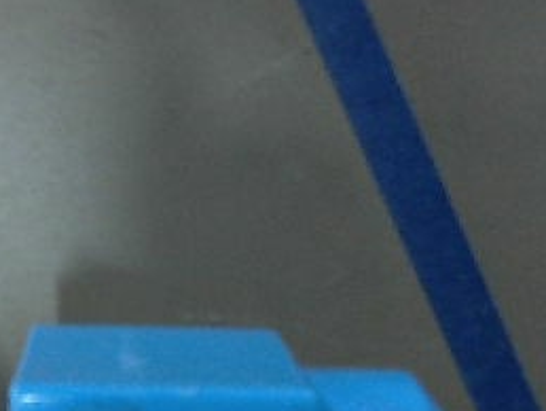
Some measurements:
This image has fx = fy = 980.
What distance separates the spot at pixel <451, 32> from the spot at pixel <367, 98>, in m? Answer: 0.017 m
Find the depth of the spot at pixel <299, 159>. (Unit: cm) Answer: 16.6 cm
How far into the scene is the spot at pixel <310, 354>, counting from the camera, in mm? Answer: 171 mm
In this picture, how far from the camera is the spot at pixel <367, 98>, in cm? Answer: 16.6 cm
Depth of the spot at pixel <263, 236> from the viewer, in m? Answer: 0.167 m
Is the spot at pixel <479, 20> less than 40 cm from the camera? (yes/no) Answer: yes
